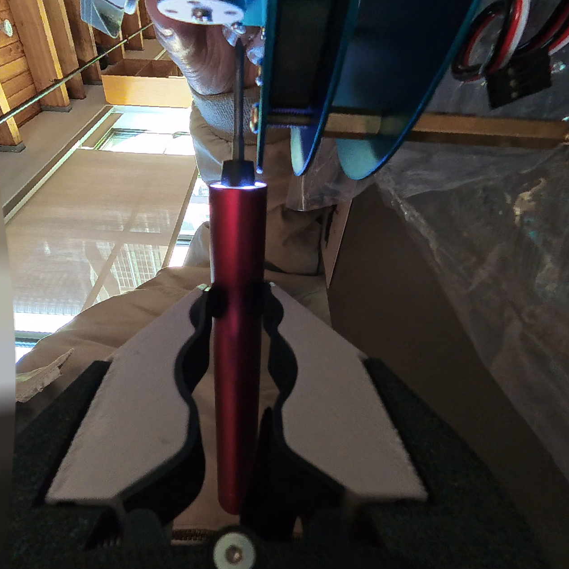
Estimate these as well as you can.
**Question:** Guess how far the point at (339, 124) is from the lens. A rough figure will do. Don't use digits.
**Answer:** Ninety-eight millimetres

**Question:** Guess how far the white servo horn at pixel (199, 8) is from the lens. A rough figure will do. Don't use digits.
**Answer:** Eighty-eight millimetres

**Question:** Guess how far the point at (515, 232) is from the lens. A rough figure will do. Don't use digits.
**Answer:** One hundred sixteen millimetres

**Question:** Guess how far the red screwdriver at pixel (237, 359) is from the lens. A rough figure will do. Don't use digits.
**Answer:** One hundred thirty-nine millimetres

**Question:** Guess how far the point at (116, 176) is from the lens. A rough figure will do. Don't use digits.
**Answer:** Three thousand three hundred fourteen millimetres

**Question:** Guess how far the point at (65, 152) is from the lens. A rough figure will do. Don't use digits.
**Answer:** Three thousand four hundred forty millimetres

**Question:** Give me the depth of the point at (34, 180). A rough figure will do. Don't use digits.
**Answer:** Two thousand nine hundred sixty-two millimetres

